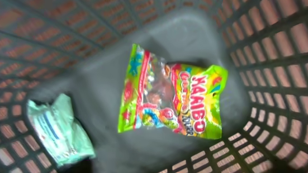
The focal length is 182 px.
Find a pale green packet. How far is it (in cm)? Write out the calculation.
Location: (60, 131)
Endpoints: (46, 103), (74, 163)
Span in pixels = √((74 - 46)² + (163 - 103)²) = 66 px
Actual span ≈ 11.1 cm
Distance = focal length · actual span / span in pixels = 182 · 11.1 / 66 = 30.6 cm
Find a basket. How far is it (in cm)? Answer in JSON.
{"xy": [290, 66], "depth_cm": 18.1}
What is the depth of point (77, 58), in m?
0.281
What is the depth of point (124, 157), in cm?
33.3
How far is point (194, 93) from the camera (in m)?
0.286
